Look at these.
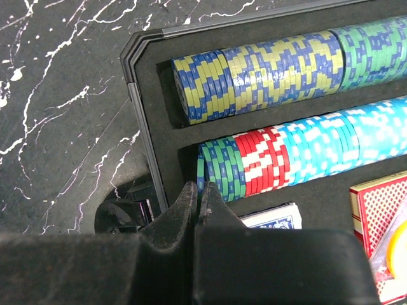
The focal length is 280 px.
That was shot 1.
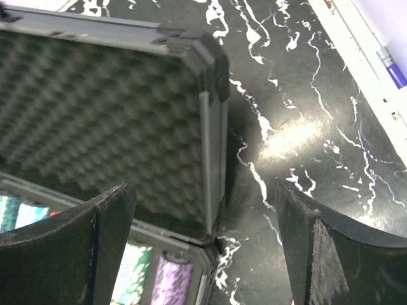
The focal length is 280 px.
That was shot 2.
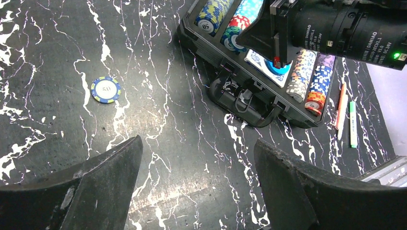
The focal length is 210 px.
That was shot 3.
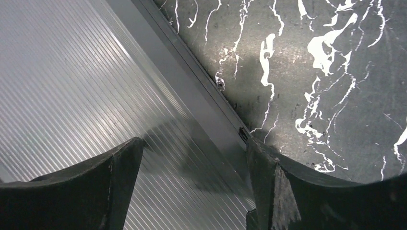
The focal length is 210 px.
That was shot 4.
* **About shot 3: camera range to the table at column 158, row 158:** 31.9 cm
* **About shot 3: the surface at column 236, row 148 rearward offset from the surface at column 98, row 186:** 29.3 cm
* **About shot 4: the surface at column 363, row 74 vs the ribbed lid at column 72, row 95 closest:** the ribbed lid at column 72, row 95
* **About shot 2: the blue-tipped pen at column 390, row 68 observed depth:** 28.6 cm
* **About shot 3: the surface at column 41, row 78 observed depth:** 27.4 cm
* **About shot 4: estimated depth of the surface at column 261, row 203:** 11.1 cm
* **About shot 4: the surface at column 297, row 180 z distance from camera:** 7.2 cm
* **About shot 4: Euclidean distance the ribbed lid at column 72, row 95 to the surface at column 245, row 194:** 14.6 cm
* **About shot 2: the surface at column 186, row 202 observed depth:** 28.9 cm
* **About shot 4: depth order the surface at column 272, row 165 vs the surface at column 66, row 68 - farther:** the surface at column 66, row 68
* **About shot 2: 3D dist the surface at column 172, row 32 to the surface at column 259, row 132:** 18.5 cm
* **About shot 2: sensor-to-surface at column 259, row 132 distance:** 32.6 cm
